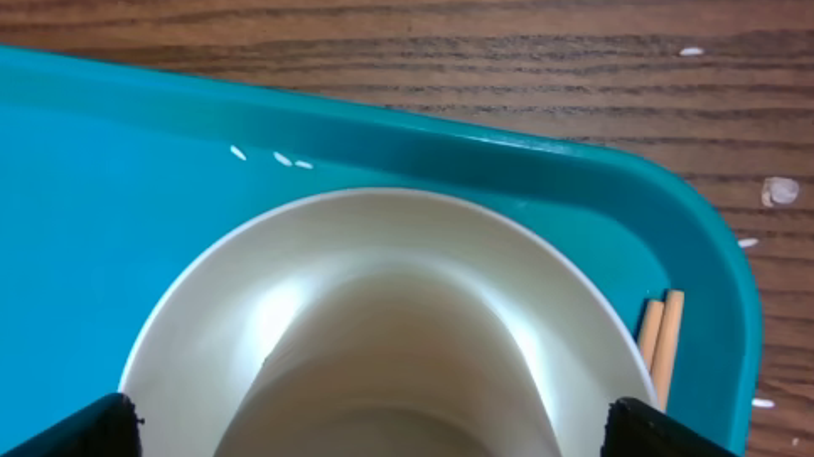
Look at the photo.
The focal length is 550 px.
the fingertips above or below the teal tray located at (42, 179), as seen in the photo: below
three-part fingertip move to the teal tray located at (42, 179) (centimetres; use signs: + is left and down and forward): 10.6, -1.2, 9.3
